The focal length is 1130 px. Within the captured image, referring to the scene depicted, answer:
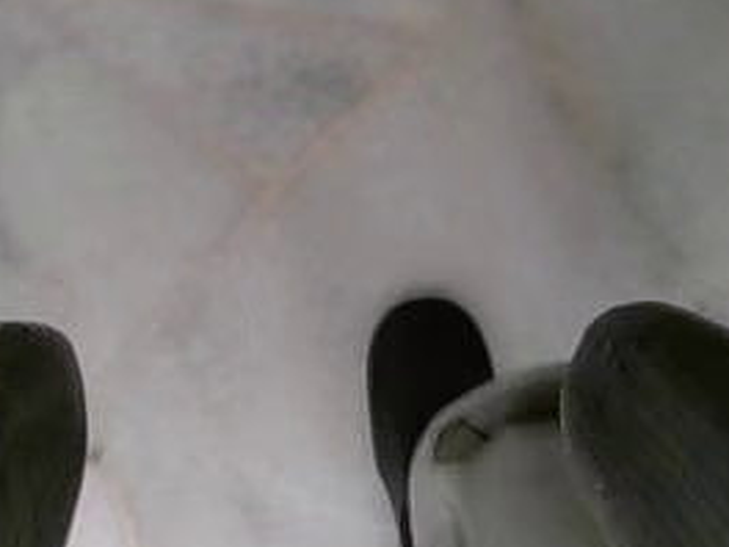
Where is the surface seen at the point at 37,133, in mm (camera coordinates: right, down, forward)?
(-196, -84, 659)

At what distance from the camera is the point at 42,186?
65.9cm

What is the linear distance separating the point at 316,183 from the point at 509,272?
0.123 meters

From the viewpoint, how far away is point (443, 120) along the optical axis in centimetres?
66.0

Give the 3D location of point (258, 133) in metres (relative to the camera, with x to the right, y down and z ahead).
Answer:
(-0.063, -0.082, 0.659)

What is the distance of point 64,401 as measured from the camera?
0.092 metres

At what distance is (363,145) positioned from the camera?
0.659m

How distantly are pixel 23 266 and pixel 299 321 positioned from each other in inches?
6.66

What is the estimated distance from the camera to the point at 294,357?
658 mm

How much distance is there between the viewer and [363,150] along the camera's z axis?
659 mm

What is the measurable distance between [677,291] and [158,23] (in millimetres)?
339

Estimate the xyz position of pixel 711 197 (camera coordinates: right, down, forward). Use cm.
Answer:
(19.5, -4.3, 66.2)

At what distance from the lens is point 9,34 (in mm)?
659

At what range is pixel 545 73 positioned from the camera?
66.1 centimetres

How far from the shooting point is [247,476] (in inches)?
25.91
